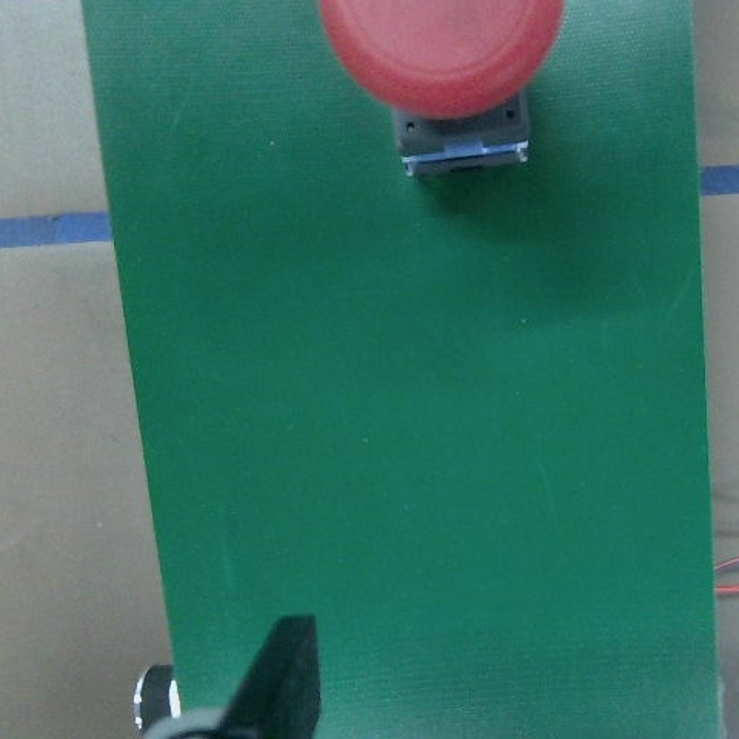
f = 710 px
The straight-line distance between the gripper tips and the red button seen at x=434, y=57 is 119mm.
